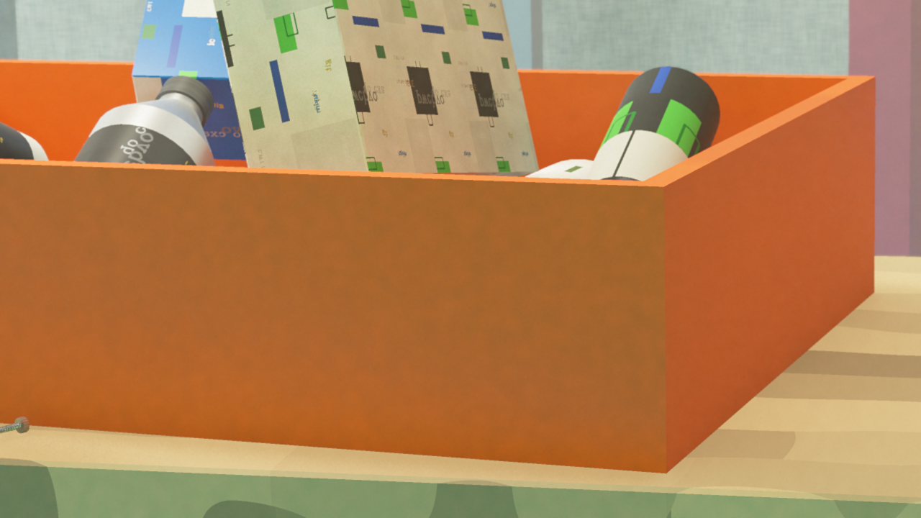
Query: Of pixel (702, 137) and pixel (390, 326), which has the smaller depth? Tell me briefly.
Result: Going with pixel (390, 326).
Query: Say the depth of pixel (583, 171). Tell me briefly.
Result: It's about 140.1 centimeters away.
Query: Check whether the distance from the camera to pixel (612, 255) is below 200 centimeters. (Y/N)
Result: Y
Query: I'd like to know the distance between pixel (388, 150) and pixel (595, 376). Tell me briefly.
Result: They're about 17.5 centimeters apart.
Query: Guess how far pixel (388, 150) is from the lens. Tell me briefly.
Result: Its depth is about 120.4 centimeters.
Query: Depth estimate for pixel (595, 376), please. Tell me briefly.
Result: Roughly 109.0 centimeters from the viewpoint.
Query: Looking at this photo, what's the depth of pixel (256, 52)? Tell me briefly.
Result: Somewhere near 120.0 centimeters.
